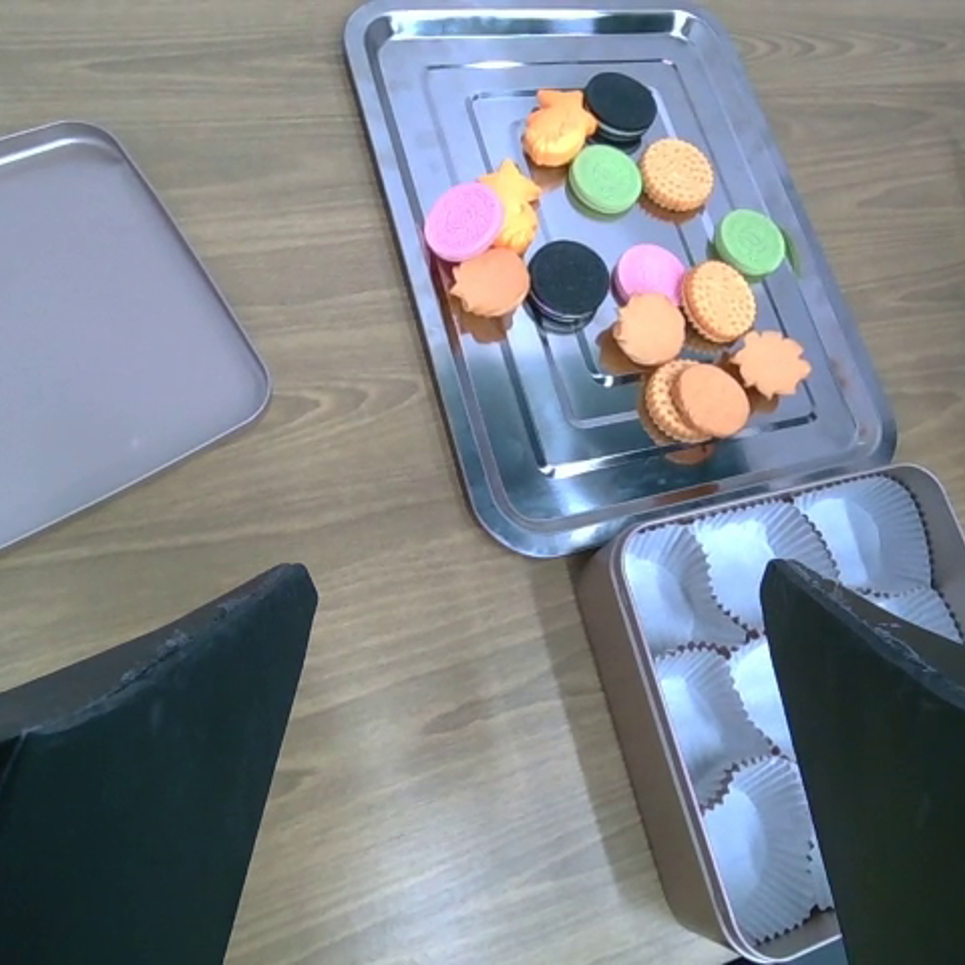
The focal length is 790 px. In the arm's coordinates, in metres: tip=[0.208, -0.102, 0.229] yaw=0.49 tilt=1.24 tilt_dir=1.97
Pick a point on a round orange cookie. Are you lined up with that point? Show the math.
Round orange cookie: pixel (678, 171)
Where the gripper would land if it went straight down: (421, 692)
Error right in the picture: about 0.140 m
Error up in the picture: about 0.306 m
Picture right, in the arm's axes = (cos(yaw), sin(yaw)) = (cos(0.49), sin(0.49)) = (0.882, 0.471)
Picture up, in the arm's axes = (-sin(yaw), cos(yaw)) = (-0.471, 0.882)
Move = error right * picture right + error up * picture up = 0.140 * (0.882, 0.471) + 0.306 * (-0.471, 0.882) = (-0.021, 0.336) m
Target = tip + move = (0.208, -0.102) + (-0.021, 0.336) = (0.187, 0.234) m
Distance to move = sqrt((-0.021)^2 + 0.336^2) = 0.337 m
Lined up (within 0.02 m)? 0.337 >= 0.02, so no
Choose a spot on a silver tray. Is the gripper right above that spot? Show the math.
Silver tray: pixel (561, 467)
Where the gripper would land if it went straight down: (421, 692)
Error right in the picture: about 0.067 m
Error up in the picture: about 0.114 m
Picture right, in the arm's axes = (cos(yaw), sin(yaw)) = (cos(0.49), sin(0.49)) = (0.882, 0.471)
Picture up, in the arm's axes = (-sin(yaw), cos(yaw)) = (-0.471, 0.882)
Move = error right * picture right + error up * picture up = 0.067 * (0.882, 0.471) + 0.114 * (-0.471, 0.882) = (0.005, 0.132) m
Target = tip + move = (0.208, -0.102) + (0.005, 0.132) = (0.213, 0.030) m
Distance to move = sqrt(0.005^2 + 0.132^2) = 0.132 m
Lined up (within 0.02 m)? 0.132 >= 0.02, so no
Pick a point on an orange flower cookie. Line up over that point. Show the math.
Orange flower cookie: pixel (770, 362)
Where the gripper would land if it went straight down: (421, 692)
Error right in the picture: about 0.188 m
Error up in the picture: about 0.183 m
Picture right, in the arm's axes = (cos(yaw), sin(yaw)) = (cos(0.49), sin(0.49)) = (0.882, 0.471)
Picture up, in the arm's axes = (-sin(yaw), cos(yaw)) = (-0.471, 0.882)
Move = error right * picture right + error up * picture up = 0.188 * (0.882, 0.471) + 0.183 * (-0.471, 0.882) = (0.080, 0.250) m
Target = tip + move = (0.208, -0.102) + (0.080, 0.250) = (0.288, 0.148) m
Distance to move = sqrt(0.080^2 + 0.250^2) = 0.262 m
Lined up before the move (within 0.02 m)? 0.262 >= 0.02, so no
